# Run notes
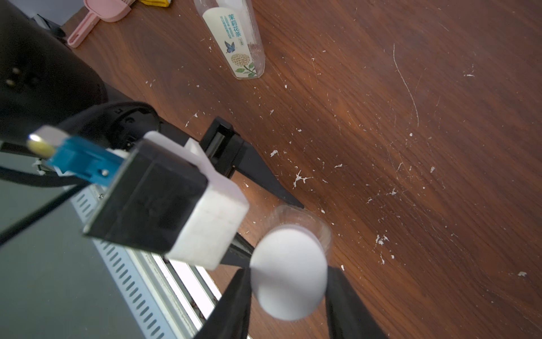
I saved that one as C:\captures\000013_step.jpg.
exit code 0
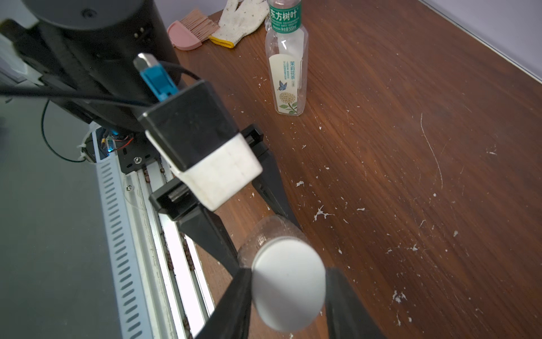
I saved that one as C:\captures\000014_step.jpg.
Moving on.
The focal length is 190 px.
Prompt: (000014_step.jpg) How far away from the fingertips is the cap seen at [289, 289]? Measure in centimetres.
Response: Approx. 0.7 centimetres.

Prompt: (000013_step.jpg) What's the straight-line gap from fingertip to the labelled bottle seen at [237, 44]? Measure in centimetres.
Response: Approx. 28.4 centimetres.

